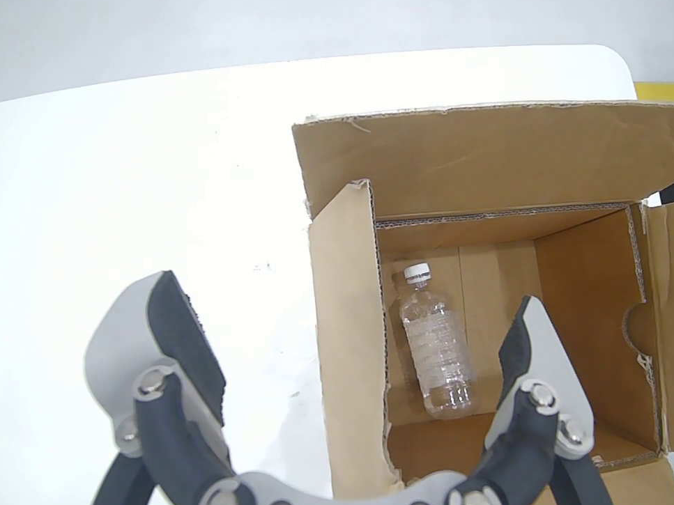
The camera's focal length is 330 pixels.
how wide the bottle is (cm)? 6.7 cm
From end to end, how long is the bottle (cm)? 19.9 cm
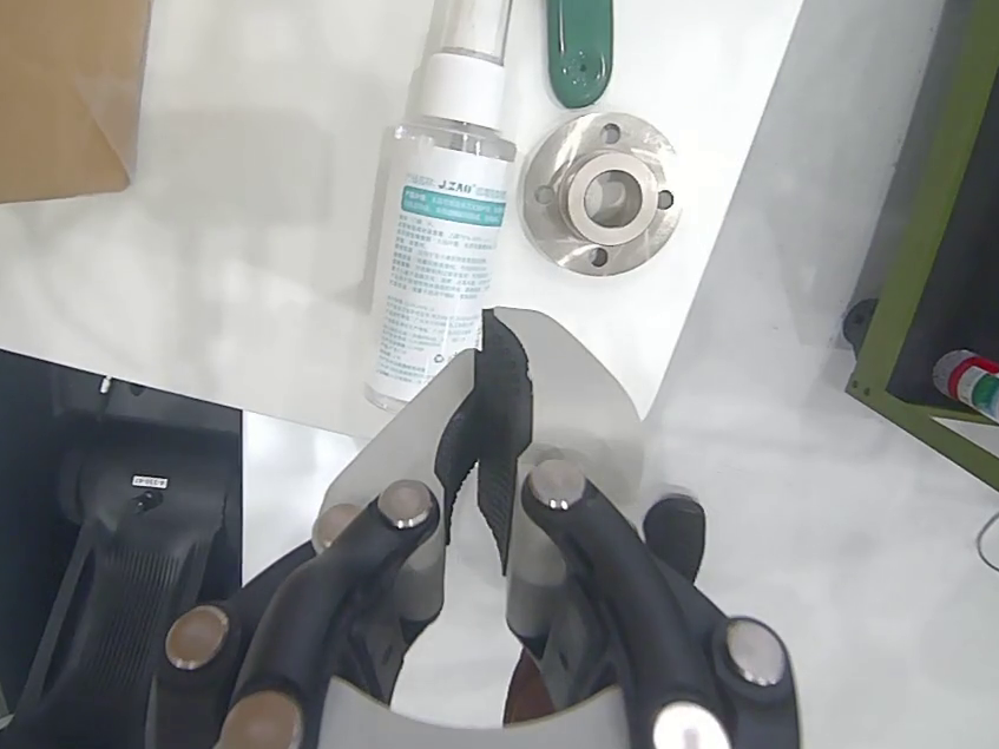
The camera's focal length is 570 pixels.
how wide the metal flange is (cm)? 5.5 cm
